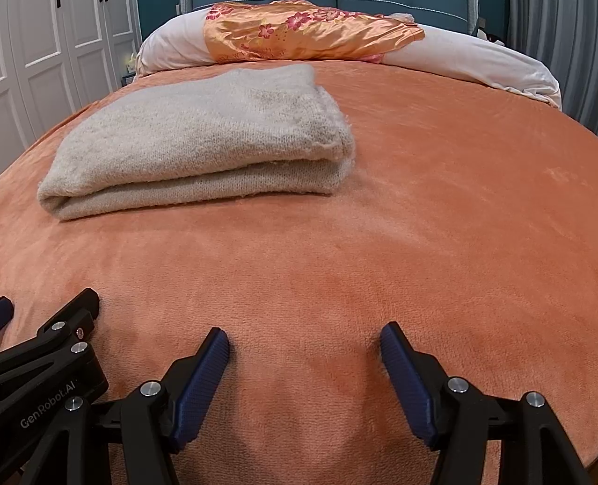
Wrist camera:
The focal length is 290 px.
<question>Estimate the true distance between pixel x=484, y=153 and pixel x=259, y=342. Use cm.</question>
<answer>That's roughly 30.1 centimeters.</answer>
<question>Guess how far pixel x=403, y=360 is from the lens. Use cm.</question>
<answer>That's 8.3 centimeters.</answer>
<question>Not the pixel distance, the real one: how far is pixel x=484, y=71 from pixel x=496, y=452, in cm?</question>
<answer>Roughly 113.6 centimeters.</answer>
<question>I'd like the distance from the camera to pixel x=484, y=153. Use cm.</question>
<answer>About 26.1 centimeters.</answer>
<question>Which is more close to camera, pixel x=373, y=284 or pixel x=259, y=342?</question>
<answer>Closer: pixel x=259, y=342</answer>
